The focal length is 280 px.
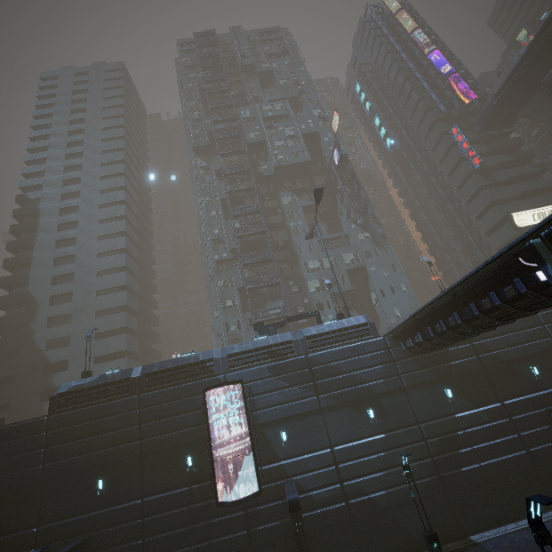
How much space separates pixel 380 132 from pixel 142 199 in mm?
50786

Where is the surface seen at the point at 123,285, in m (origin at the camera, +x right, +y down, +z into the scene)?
(-20.94, 1.36, 38.65)

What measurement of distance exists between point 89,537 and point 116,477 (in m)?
2.91

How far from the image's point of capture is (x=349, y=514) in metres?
17.0

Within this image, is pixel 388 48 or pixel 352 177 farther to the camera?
pixel 388 48

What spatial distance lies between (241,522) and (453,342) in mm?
16572

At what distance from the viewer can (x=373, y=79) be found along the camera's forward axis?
60663 mm

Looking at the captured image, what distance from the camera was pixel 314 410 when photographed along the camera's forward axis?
19037 millimetres

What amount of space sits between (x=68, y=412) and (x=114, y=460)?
15.5ft

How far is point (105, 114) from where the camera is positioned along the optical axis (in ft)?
176

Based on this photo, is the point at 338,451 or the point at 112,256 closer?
the point at 338,451

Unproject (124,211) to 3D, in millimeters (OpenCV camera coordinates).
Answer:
(-23473, -9981, 43725)

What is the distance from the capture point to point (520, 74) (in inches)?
1522

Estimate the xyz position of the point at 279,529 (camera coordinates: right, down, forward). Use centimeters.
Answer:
(20, 1466, 1629)

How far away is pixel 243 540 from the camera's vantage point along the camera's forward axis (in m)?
16.1

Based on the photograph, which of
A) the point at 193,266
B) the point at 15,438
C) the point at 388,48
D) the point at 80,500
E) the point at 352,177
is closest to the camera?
the point at 80,500

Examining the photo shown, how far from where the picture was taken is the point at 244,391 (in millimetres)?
19479

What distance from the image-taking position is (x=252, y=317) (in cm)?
3360

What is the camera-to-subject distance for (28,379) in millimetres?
33150

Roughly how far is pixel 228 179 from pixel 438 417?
4201 cm

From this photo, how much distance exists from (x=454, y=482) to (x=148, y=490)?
18701 millimetres

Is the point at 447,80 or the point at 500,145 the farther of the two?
the point at 447,80

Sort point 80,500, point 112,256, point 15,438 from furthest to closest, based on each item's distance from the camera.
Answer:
point 112,256
point 15,438
point 80,500
